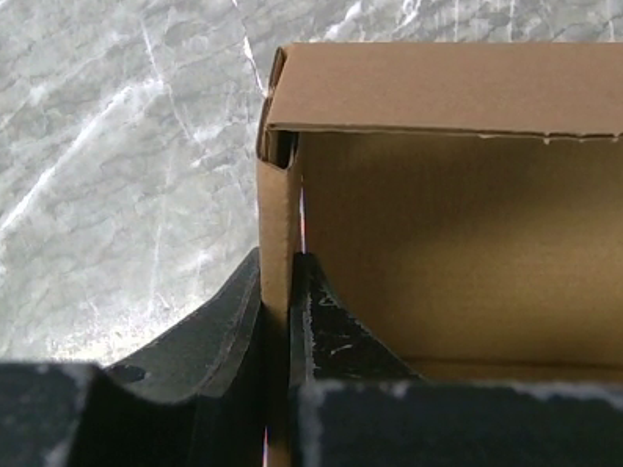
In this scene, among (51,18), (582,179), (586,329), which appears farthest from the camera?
(51,18)

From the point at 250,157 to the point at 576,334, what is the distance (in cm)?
11.9

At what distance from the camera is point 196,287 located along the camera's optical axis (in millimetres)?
210

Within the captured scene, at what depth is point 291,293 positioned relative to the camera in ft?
0.371

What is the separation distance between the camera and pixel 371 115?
0.322 feet

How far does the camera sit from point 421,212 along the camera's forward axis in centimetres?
16.7

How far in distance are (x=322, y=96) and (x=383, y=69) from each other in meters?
0.021

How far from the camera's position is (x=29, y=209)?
0.221 meters

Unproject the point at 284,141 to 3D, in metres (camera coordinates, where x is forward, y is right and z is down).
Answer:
(0.101, -0.004, -0.015)

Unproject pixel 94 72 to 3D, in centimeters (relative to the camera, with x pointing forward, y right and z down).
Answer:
(22.8, -8.2, -6.1)

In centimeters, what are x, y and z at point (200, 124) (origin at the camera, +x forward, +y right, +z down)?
(22.0, -4.0, -3.9)

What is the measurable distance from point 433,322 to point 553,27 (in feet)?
0.373

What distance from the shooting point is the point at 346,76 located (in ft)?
0.382

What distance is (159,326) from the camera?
20.9 cm

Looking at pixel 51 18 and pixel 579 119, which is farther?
pixel 51 18

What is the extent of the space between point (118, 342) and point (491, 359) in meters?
0.122

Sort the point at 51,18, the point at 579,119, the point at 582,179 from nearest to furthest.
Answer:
the point at 579,119 → the point at 582,179 → the point at 51,18

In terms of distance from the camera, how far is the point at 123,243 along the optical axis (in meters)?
0.215

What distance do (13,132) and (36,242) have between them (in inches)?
1.74

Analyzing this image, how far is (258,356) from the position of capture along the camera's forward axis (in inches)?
3.98

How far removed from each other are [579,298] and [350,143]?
0.081 meters

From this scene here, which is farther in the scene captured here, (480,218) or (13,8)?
(13,8)

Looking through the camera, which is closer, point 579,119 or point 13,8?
point 579,119
